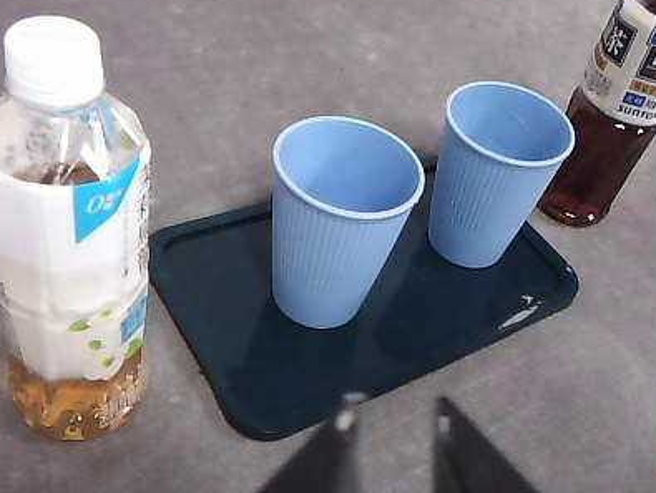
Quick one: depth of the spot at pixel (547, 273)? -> 52.7 cm
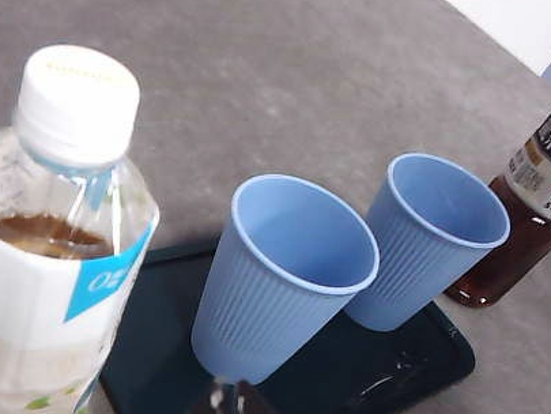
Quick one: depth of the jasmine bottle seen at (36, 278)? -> 16.9 cm
